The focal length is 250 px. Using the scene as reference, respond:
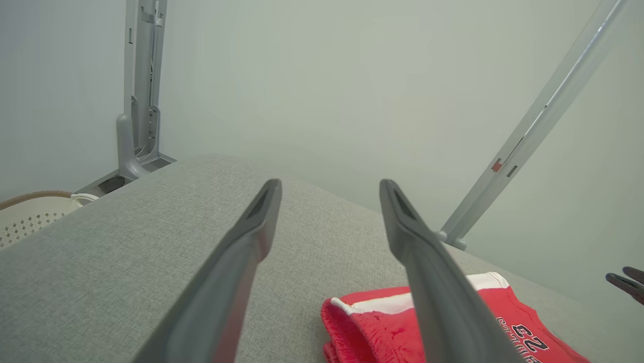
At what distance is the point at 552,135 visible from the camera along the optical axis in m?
0.58

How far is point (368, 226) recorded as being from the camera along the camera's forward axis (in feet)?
1.29

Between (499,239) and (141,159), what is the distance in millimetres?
1142

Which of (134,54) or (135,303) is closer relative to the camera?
(135,303)

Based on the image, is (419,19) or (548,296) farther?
(419,19)

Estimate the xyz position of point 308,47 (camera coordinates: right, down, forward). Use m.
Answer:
(-0.034, -0.320, 0.620)

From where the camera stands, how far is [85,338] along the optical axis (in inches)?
6.39

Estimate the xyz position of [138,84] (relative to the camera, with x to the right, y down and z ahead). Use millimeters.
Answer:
(-511, -247, 664)

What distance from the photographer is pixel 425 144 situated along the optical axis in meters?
0.65

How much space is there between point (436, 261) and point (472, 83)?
65.1 centimetres

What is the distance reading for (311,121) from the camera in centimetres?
69.2

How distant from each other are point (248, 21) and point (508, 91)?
2.182 feet

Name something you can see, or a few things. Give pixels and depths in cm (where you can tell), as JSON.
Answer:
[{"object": "basket", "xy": [30, 216]}, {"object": "garment", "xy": [367, 322], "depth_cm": 19.0}]

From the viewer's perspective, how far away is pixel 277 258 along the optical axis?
27.5cm

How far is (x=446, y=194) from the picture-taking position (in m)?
0.69

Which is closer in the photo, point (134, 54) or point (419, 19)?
point (419, 19)

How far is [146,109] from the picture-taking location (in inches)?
28.97

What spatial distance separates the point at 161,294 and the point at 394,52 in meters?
0.63
